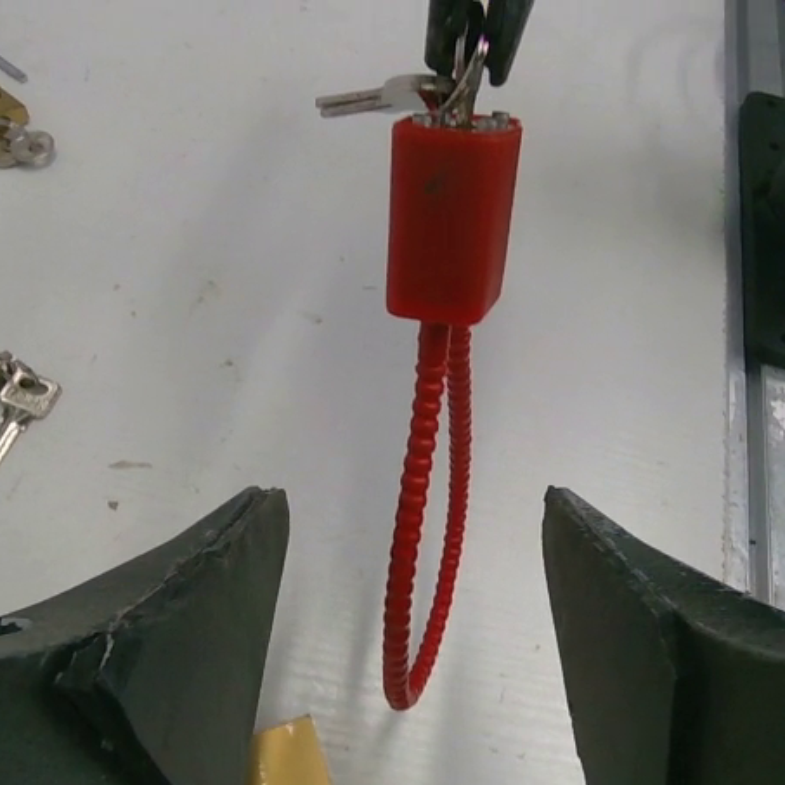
The estimated length of the red lock @ (454, 174) is 1 in.
The camera is separated from the red lock @ (454, 174) by 4 in.
